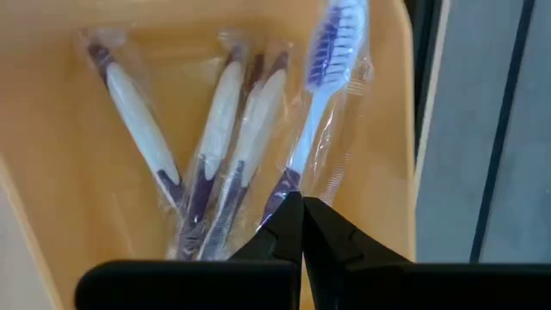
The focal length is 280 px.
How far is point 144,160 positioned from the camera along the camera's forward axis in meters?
0.143

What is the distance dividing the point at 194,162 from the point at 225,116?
0.028 meters

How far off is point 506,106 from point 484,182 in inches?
15.00

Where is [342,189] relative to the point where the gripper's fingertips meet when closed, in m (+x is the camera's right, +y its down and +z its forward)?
(0.025, 0.000, 0.040)

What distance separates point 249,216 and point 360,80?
85mm

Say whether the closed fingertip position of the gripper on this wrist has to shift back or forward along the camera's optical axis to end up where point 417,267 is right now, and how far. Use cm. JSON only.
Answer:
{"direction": "back", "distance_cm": 7.4}

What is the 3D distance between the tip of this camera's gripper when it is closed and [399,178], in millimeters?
46

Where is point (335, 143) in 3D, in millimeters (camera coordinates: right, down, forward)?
(31, -6, 145)

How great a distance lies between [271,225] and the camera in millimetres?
76

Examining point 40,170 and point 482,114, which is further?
point 482,114

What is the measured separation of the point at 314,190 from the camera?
0.489ft

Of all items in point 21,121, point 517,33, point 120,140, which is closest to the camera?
point 21,121

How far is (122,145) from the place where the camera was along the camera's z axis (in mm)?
140

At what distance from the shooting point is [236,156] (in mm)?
137

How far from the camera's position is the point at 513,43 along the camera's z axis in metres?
1.283

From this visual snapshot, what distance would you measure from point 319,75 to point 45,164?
126 mm

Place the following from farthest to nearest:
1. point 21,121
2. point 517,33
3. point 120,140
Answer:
point 517,33 > point 120,140 > point 21,121

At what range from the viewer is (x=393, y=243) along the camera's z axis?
0.126 metres

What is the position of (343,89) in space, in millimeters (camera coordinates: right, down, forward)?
(32, -31, 132)

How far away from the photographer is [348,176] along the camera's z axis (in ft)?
0.475

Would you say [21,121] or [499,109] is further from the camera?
[499,109]

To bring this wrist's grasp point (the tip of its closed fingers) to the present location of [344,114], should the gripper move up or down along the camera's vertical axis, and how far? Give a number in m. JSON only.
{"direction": "up", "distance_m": 0.039}

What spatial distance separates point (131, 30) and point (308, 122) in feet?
0.312

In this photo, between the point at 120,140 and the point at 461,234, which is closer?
the point at 120,140

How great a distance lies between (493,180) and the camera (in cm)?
137.6

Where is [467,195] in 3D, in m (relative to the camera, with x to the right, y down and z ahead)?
(0.957, 0.200, 1.385)

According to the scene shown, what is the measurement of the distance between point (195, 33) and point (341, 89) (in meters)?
0.078
